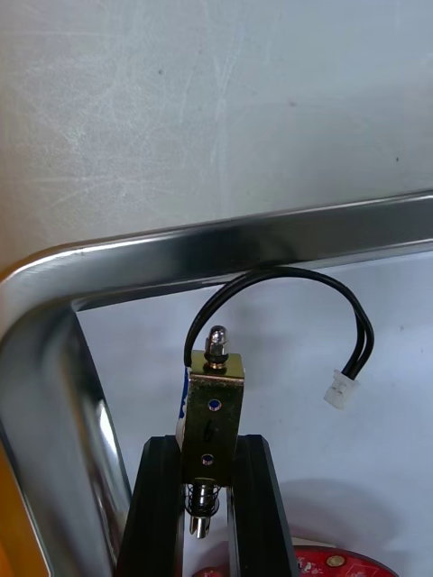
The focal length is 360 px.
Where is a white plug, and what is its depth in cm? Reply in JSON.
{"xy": [340, 390], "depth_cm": 12.1}
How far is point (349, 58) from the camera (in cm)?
9.8
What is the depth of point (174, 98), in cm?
9.9
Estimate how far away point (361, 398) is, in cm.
12.3
